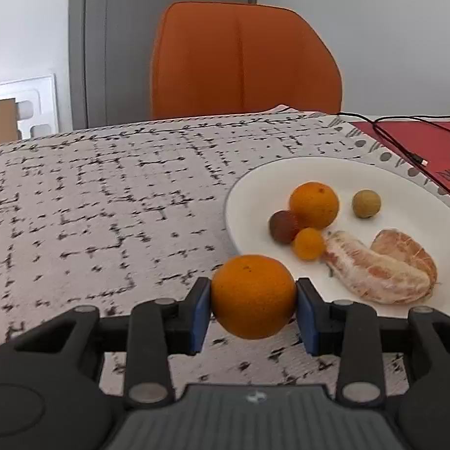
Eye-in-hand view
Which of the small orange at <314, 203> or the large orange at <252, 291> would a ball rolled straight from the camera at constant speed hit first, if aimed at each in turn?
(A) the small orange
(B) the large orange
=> (B) the large orange
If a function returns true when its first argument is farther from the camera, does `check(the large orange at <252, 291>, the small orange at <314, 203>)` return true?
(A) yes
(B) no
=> (B) no
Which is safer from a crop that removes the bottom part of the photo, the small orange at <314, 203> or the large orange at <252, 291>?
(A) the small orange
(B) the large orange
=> (A) the small orange
